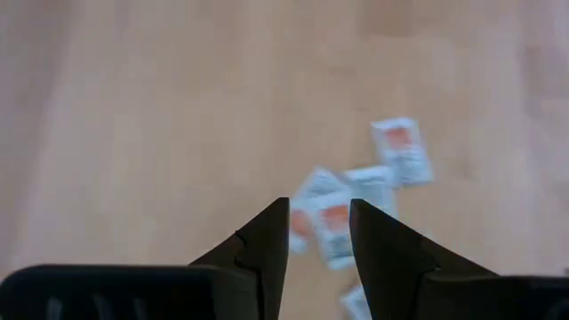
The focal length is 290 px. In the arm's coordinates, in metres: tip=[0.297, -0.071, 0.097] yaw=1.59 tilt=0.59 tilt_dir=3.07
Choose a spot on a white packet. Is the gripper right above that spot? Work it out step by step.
White packet: at (396, 133)
Spot straight below the gripper: (293, 223)
Offset right in the image ≈ 0.082 m
Offset up in the image ≈ 0.069 m
Image right, in the arm's axes = (cos(yaw), sin(yaw)) = (cos(1.59), sin(1.59)) = (-0.019, 1.000)
Image up, in the arm's axes = (-sin(yaw), cos(yaw)) = (-1.000, -0.019)
Move = offset right * image right + offset up * image up = 0.082 * (-0.019, 1.000) + 0.069 * (-1.000, -0.019) = (-0.071, 0.081) m
New position = tip + move = (0.297, -0.071) + (-0.071, 0.081) = (0.226, 0.010) m
Distance to move = sqrt((-0.071)^2 + 0.081^2) = 0.108 m
Lined up (within 0.02 m)? 0.108 >= 0.02, so no
